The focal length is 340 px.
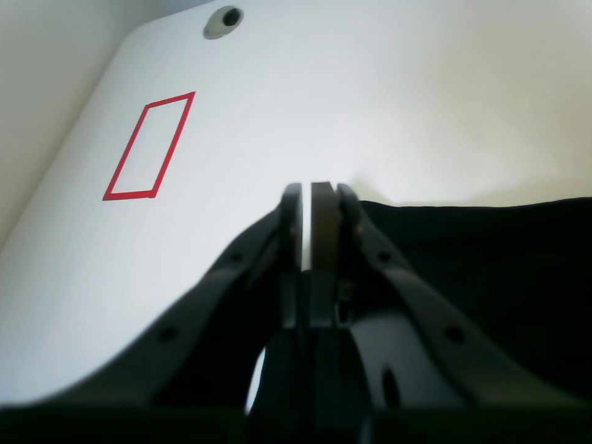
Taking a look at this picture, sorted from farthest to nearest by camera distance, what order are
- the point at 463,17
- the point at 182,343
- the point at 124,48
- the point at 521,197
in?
the point at 124,48 → the point at 463,17 → the point at 521,197 → the point at 182,343

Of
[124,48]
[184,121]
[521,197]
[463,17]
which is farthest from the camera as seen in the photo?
[124,48]

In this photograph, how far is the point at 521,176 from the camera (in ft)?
0.744

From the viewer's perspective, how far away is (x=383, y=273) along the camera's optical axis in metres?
0.077

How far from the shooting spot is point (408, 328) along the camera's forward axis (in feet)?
0.213

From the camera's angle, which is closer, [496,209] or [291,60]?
[496,209]

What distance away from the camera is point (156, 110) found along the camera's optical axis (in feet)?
1.618

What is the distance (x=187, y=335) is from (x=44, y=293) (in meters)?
0.438

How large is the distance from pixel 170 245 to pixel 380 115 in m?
0.244

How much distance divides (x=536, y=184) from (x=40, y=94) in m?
0.656

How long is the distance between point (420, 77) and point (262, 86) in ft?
0.628

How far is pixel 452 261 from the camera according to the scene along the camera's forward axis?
21.9cm

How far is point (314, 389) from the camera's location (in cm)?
21.6

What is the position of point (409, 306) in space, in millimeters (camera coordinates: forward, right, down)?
(67, 23, 17)

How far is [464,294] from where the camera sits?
0.206 meters

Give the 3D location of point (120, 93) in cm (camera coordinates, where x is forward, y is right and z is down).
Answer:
(56.5, -28.5, -21.0)

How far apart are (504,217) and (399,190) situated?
0.077 m

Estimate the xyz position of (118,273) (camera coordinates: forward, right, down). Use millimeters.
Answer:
(363, -186, 54)

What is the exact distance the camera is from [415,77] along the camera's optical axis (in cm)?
31.6

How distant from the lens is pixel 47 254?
43.8 cm

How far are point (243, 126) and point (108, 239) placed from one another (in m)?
0.203

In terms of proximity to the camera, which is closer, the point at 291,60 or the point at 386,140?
the point at 386,140

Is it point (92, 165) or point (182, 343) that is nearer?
point (182, 343)
